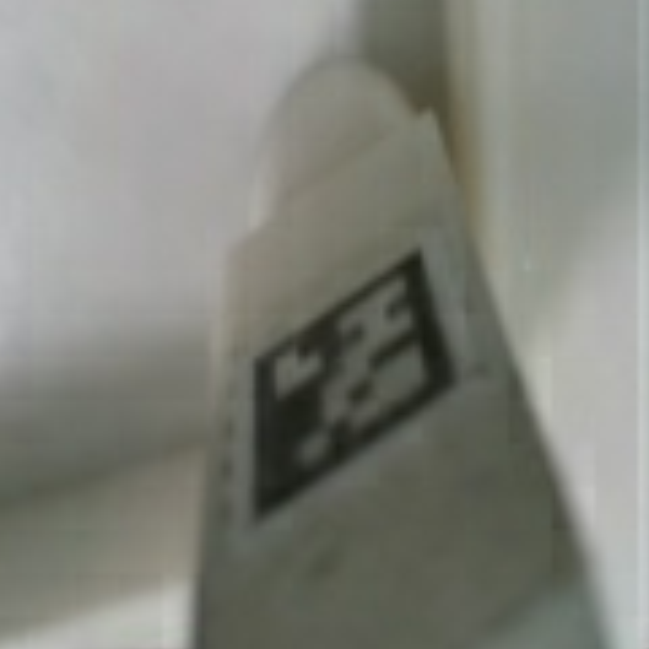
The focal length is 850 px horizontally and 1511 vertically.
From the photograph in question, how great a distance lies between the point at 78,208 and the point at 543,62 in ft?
0.25

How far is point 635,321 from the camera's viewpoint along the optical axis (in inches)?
5.00

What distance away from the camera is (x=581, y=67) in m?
0.12

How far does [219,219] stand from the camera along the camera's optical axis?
14.4 centimetres

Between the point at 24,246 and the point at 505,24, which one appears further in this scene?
the point at 24,246

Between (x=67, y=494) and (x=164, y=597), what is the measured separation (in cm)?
2.6

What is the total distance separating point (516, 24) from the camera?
115mm

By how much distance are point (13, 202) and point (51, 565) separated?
3.3cm

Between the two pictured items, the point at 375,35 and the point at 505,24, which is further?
the point at 375,35

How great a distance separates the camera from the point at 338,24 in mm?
138

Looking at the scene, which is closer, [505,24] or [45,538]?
[505,24]

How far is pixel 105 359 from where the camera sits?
0.15 m

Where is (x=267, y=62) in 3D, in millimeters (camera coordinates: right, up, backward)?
(-9, 24, -139)

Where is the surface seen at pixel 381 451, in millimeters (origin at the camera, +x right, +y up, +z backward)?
(5, -6, -74)

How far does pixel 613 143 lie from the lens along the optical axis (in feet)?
0.40

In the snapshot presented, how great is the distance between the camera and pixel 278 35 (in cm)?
13.8

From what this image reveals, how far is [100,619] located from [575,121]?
81mm

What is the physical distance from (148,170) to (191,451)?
0.03 m

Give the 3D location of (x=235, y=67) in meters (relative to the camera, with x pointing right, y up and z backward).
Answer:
(-0.014, 0.023, -0.138)

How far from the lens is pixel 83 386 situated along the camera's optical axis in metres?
0.15

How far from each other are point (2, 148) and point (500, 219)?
7.8 centimetres
